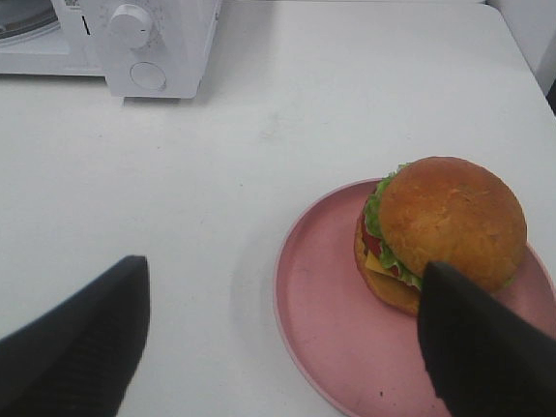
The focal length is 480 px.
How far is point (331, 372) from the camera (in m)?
0.338
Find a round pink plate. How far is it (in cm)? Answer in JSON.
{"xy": [318, 282], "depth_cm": 38.5}
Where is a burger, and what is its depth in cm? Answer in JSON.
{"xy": [449, 219], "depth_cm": 31.1}
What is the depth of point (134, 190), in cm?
46.1
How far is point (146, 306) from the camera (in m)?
0.115
